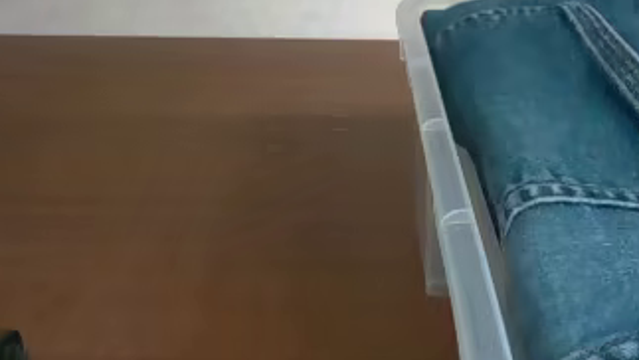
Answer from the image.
Estimate depth: the point at <299, 103>. Report lengths in mm.

515 mm

Looking at this photo, is the point at <173, 64> or the point at <171, 192> farther from where the picture was taken?

the point at <173, 64>

How far is the point at <279, 103> located from the point at <578, 95>? Report lengths in mm.

302 mm

Can you see whether the point at <574, 101> or the point at <279, 103> is farther from the camera?

the point at <279, 103>

How far from the camera would you say the point at <578, 95> is? Report lengths in mm.

245 mm

